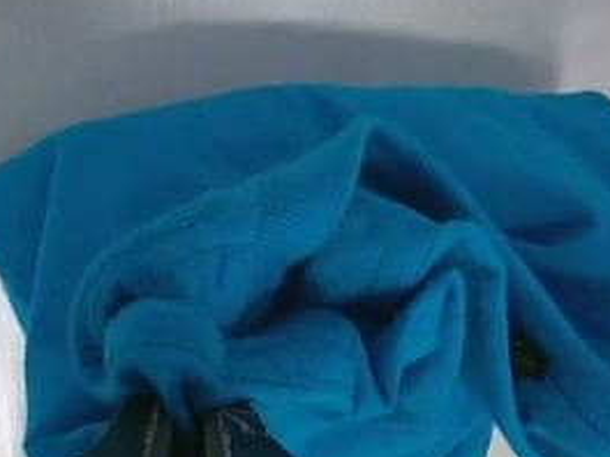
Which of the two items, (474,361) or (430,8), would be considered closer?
(474,361)

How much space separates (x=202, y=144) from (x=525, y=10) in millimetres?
141

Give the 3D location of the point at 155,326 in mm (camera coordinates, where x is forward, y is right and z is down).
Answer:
(127, -21, 14)

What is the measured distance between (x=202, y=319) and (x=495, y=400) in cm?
7.6

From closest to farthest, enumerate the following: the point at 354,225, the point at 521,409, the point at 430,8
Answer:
the point at 354,225 < the point at 521,409 < the point at 430,8

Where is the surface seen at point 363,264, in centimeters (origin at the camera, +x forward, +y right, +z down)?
(15.8, 0.9, 0.6)

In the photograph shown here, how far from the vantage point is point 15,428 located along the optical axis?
0.280 meters

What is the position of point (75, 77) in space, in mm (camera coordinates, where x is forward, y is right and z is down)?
(240, -62, -40)

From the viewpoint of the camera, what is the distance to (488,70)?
0.301 m

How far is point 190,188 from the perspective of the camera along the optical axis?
0.617 feet

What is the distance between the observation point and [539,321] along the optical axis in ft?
0.608

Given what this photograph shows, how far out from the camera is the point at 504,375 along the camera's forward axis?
18.1cm

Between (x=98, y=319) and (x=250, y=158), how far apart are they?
2.68 inches

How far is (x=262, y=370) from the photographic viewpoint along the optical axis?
14.0 centimetres

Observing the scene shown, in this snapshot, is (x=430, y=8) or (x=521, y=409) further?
(x=430, y=8)

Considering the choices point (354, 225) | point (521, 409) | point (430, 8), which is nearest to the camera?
point (354, 225)

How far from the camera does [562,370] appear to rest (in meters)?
0.186

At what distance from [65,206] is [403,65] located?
135 mm

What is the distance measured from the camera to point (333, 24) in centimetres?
26.8

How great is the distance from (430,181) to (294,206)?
0.118ft

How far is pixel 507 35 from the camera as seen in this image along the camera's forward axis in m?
0.297
